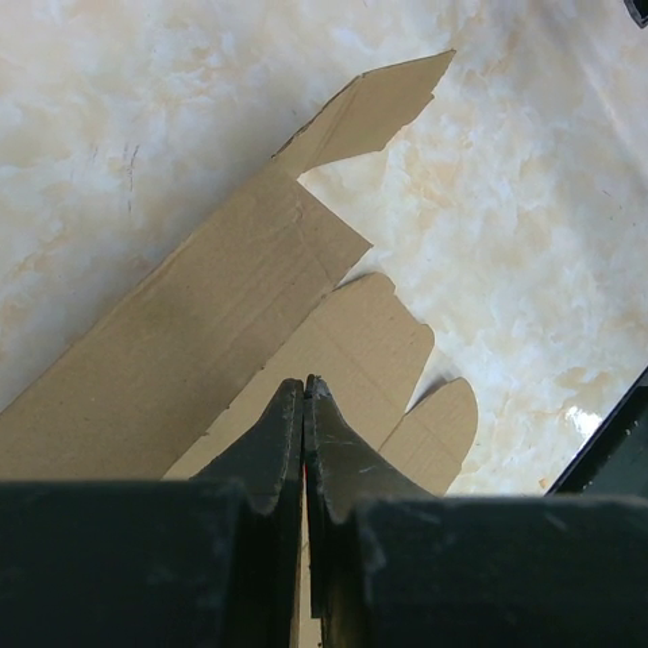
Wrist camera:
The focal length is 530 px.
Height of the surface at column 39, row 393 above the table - 8.9 cm
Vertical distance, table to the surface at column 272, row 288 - 9.7 cm
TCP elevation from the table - 12.9 cm
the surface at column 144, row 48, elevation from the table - 0.0 cm
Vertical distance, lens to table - 26.9 cm
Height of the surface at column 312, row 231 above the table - 9.7 cm
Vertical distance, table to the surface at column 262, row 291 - 9.7 cm
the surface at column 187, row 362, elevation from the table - 9.5 cm
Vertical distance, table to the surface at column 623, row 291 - 0.0 cm
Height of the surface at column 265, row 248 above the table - 9.4 cm
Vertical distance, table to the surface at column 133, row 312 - 8.9 cm
